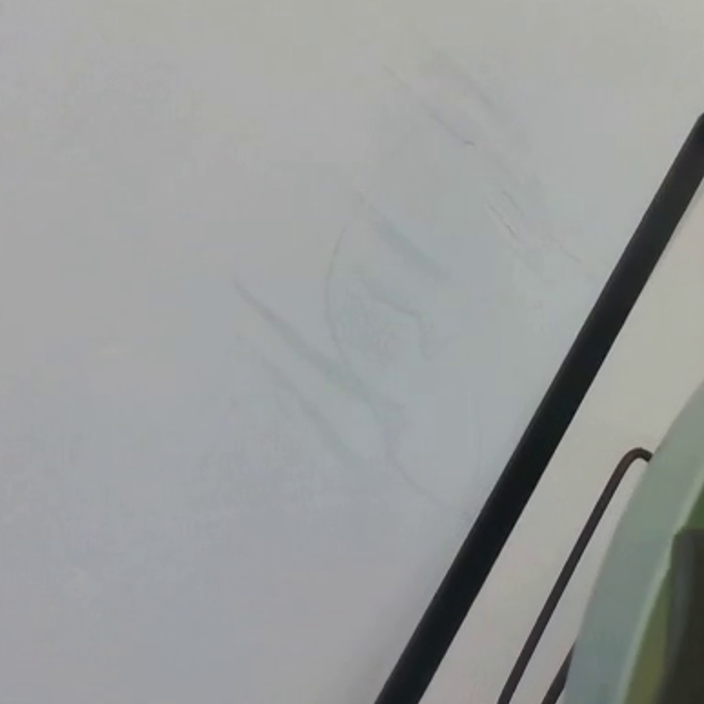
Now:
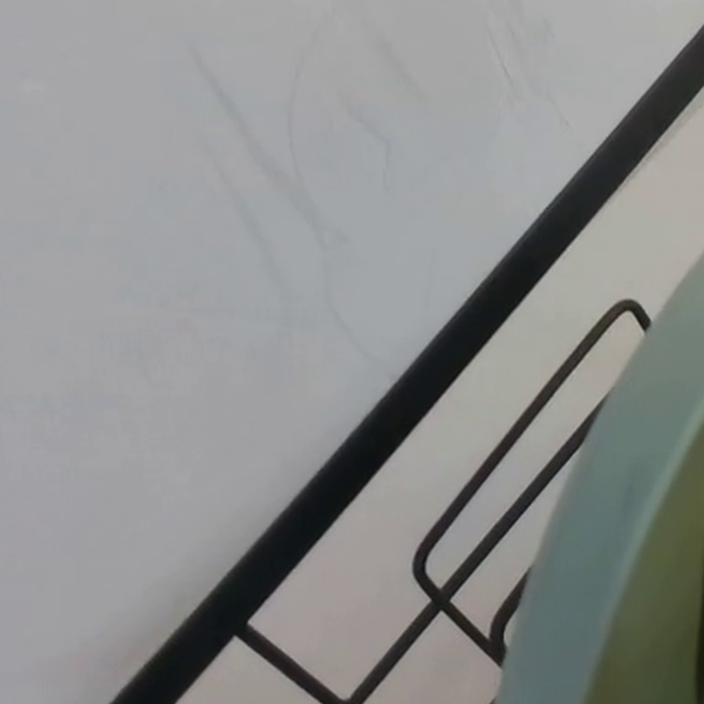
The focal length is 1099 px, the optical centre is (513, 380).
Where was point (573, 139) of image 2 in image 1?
[584, 265]
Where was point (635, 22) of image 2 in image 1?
[618, 153]
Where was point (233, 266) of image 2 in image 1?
[309, 448]
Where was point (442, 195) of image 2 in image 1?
[478, 342]
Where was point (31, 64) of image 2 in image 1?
[111, 326]
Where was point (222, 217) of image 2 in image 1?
[291, 409]
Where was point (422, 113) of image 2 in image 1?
[445, 279]
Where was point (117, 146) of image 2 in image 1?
[193, 374]
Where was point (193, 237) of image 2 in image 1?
[270, 432]
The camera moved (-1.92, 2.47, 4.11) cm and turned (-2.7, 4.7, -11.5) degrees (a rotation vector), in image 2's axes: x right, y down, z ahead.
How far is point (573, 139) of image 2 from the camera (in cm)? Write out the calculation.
Same point in image 1: (584, 265)
Lens distortion: small
Corrected for the turn = (584, 265) rotated by (2.7, -4.7, 11.5) degrees = (521, 221)
Shift in y = 221 - 139 = 82 px
Pixels from centre = 221 - 380 = -159 px
Depth = (focal length * move down - pixels from centre * move ahead) / shift = (1099 * 2.47 - (-159) * 4.11) / 82 = (2714.53 - (-653.49)) / 82 = 3368.02 / 82 = 41.1 cm
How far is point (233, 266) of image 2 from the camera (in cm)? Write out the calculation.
Same point in image 1: (309, 448)
Lens distortion: small
Corrected for the turn = (309, 448) rotated by (2.7, -4.7, 11.5) degrees = (210, 345)
Shift in y = 345 - 266 = 79 px
Pixels from centre = 345 - 380 = -35 px
Depth = (focal length * move down - pixels from centre * move ahead) / shift = (1099 * 2.47 - (-35) * 4.11) / 79 = (2714.53 - (-143.85)) / 79 = 2858.38 / 79 = 36.2 cm
